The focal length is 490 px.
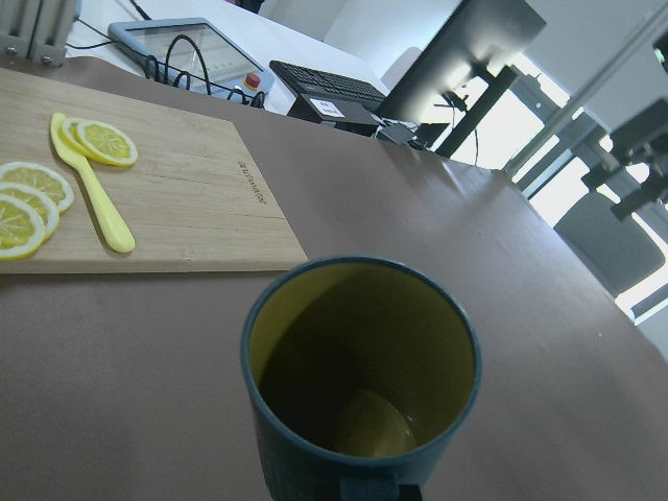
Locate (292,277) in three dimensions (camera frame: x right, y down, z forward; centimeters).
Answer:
(-1.4, 0.8, 16.4)

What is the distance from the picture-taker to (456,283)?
747 millimetres

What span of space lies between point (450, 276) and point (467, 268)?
0.069 meters

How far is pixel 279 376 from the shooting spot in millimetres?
190

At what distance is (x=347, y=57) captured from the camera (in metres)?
1.640

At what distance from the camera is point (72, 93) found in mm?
490

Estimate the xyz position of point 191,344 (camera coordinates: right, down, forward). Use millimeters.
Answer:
(-116, 74, 393)

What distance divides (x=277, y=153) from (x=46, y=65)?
292 mm

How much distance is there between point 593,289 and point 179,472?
110.4cm

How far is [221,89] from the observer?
876mm

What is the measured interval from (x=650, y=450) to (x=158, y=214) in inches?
32.04

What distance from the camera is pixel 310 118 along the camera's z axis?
0.977 metres

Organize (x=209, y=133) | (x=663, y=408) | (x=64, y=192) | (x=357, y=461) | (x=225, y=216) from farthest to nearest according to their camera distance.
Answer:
(x=663, y=408) > (x=209, y=133) > (x=225, y=216) > (x=64, y=192) > (x=357, y=461)

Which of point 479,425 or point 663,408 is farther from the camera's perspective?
point 663,408

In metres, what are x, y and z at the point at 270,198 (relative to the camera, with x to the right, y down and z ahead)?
(-0.075, -0.064, 0.571)

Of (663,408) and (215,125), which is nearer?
(215,125)

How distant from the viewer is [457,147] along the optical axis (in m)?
1.163

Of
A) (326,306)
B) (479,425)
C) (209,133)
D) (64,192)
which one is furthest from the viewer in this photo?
(209,133)

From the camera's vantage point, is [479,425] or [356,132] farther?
[356,132]

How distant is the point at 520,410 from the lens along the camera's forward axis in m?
0.616

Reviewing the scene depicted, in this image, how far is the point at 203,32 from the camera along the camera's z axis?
101.5 cm

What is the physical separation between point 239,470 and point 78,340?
14.6 cm

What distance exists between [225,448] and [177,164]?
297 millimetres
